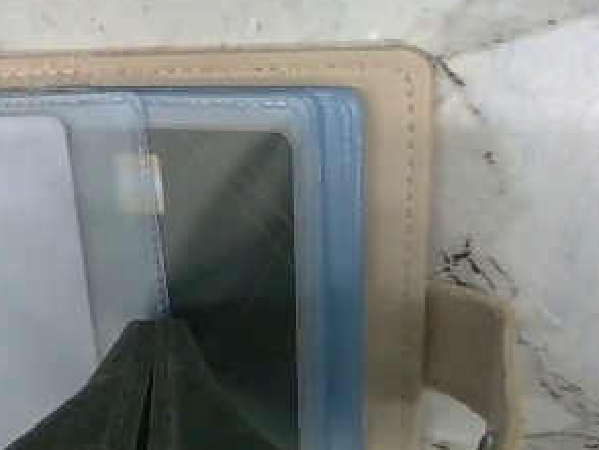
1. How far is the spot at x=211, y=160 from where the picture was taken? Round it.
Around 13 cm
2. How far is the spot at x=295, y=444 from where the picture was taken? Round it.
Around 15 cm
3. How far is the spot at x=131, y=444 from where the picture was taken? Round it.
Around 9 cm
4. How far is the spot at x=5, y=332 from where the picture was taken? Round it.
Around 15 cm
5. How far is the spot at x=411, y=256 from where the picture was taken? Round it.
Around 14 cm
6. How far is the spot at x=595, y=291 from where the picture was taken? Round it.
Around 14 cm
